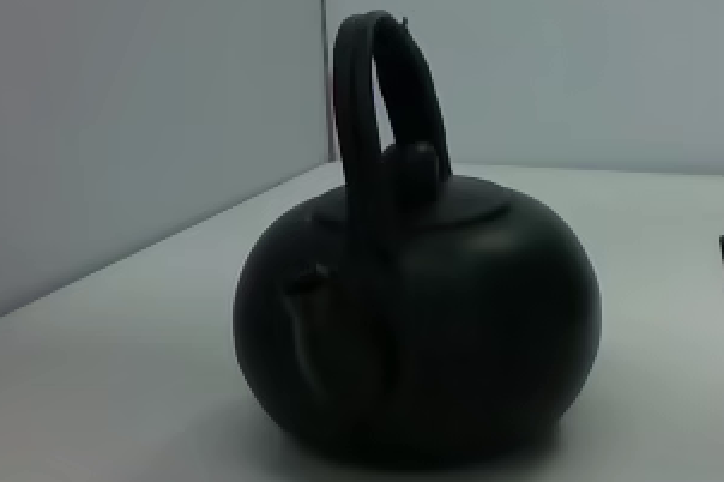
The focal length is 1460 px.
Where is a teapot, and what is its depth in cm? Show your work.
Pixel: (415, 312)
Opposite edges: (293, 208), (598, 331)
Size in pixels = √((598 - 293)² + (331 - 208)²) = 329 px
Real size ≈ 11.7 cm
Distance = focal length · real size / size in pixels = 1460 · 11.7 / 329 = 51.9 cm
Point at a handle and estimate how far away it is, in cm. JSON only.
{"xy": [377, 41], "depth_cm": 51.2}
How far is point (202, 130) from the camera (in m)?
0.860
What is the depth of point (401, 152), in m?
0.503
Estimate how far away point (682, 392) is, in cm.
56.5
